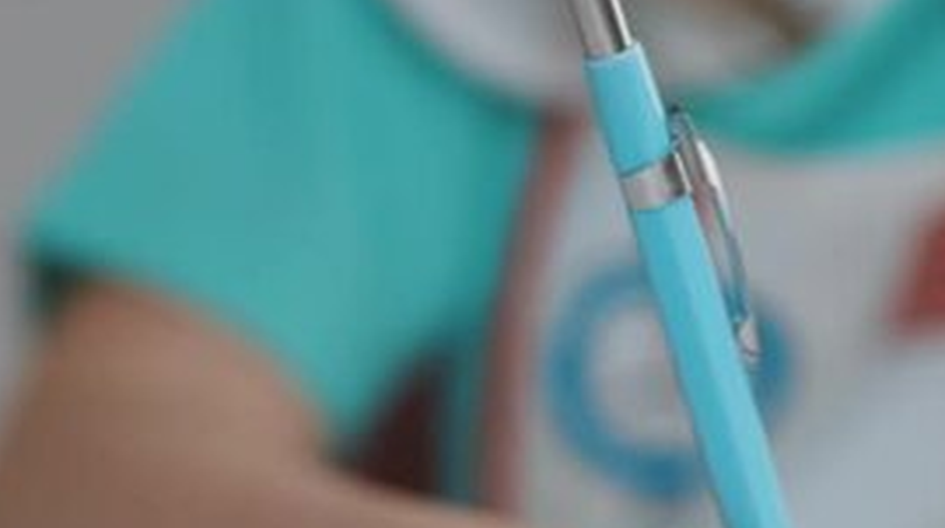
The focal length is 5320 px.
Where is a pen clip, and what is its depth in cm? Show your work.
Position in the image: (719, 229)
Endpoints: (680, 110), (757, 365)
Size in the image = √((757 - 680)² + (365 - 110)²) = 266 px
Real size ≈ 3.8 cm
Depth = focal length × real size / size in the image = 5320 × 3.8 / 266 = 76.0 cm
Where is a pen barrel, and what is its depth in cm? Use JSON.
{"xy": [694, 326], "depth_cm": 75.9}
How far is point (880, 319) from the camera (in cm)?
105.3
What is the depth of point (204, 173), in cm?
104.7
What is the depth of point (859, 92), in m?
1.04
